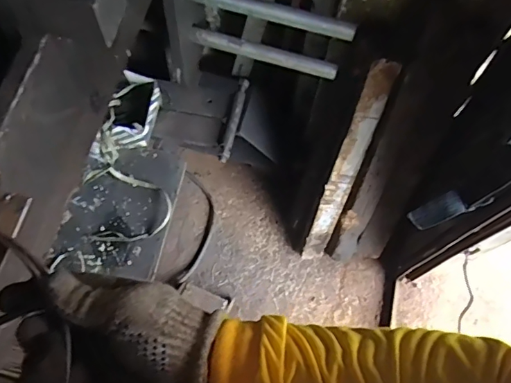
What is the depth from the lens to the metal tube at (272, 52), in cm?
80.1
